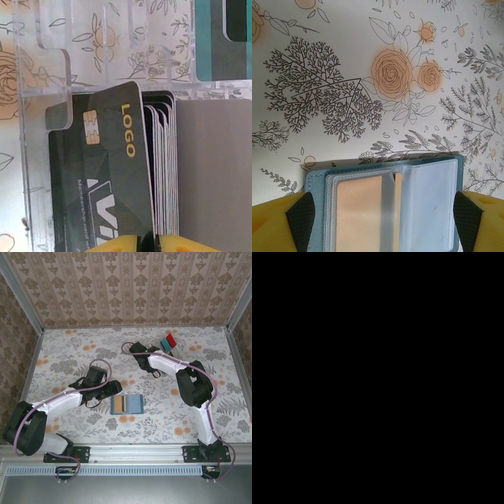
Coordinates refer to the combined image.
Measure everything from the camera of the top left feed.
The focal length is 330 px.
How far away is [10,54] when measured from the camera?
0.128 metres

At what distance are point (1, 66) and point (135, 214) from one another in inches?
3.00

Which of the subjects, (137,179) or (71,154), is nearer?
(137,179)

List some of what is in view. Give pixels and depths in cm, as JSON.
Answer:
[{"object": "dark grey-black credit card", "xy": [112, 168], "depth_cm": 10.1}]

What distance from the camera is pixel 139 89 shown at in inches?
3.57

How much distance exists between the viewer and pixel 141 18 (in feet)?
0.544

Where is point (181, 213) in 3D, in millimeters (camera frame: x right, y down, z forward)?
(17, 27, 101)

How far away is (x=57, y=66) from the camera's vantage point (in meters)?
0.140

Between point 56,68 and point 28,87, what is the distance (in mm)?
15

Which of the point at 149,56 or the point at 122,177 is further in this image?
the point at 149,56

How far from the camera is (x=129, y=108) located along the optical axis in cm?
9.4

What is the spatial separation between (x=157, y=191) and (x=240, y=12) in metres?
0.063

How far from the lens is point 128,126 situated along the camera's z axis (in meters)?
0.094

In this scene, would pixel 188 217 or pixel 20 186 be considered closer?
pixel 188 217

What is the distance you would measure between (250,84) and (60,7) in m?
0.084

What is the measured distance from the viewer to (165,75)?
0.581ft

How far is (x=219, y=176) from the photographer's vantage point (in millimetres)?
92

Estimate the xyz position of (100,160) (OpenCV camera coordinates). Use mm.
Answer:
(-8, 11, 106)
